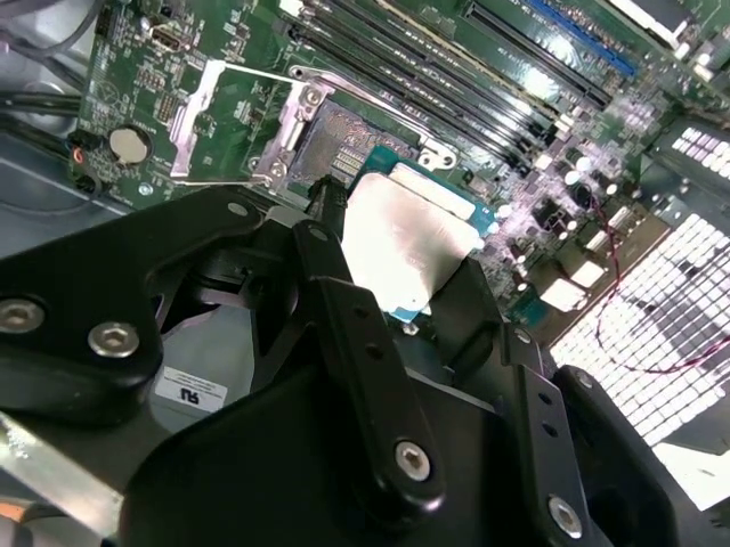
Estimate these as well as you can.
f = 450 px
Measured point to point, the cpu at column 402, row 239 and the silver-framed socket at column 332, row 141 are 4.8 in apart.
Looking through the camera, the cpu at column 402, row 239 is about 5.9 in away.
In this image, the depth of the point at column 370, row 161 is roughly 5.5 in.
Depth comparison of the silver-framed socket at column 332, row 141 and the point at column 96, row 415: the farther is the silver-framed socket at column 332, row 141.
The direct distance between the point at column 73, row 275 and the point at column 370, row 161 works out to 3.6 in.
From where the picture was taken, the point at column 663, row 354 is about 13.8 in away.
